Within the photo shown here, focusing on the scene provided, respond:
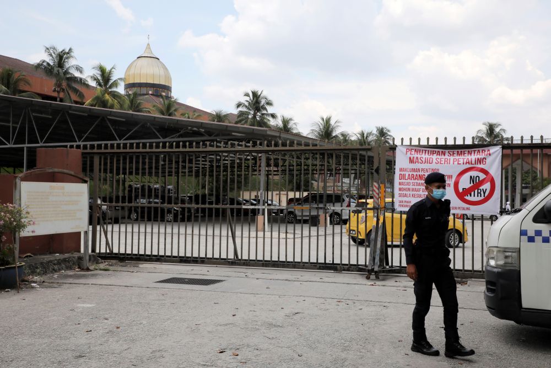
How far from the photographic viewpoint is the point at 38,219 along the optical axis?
28.3 feet

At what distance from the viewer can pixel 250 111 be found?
61219 millimetres

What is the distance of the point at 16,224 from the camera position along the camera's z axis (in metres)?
7.78

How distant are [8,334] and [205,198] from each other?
5.56m

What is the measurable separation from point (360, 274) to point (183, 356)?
5.11 metres

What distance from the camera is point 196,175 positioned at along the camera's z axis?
1215 cm

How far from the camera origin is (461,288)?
7.91m

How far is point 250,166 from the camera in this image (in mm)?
9758

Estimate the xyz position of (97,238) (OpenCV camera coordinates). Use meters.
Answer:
(-5.73, 1.74, 16.80)

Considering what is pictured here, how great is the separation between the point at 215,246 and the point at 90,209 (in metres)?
4.67

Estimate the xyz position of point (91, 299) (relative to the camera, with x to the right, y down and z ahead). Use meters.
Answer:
(-2.51, 1.58, 7.11)

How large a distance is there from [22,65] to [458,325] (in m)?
56.5

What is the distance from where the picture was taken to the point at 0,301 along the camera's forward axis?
7.00 m

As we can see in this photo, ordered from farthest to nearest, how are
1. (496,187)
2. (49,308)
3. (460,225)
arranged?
(460,225), (496,187), (49,308)

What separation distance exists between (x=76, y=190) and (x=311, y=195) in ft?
14.0

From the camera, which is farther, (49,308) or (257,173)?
(257,173)

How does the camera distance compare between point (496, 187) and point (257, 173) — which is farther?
point (257, 173)

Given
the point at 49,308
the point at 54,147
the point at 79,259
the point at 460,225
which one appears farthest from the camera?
the point at 54,147

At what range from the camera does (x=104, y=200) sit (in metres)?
12.3

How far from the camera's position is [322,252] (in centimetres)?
1420

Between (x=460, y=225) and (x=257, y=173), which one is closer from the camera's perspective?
(x=257, y=173)

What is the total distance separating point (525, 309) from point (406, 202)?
4.05 m

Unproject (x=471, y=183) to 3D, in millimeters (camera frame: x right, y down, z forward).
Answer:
(3184, -9, 8438)
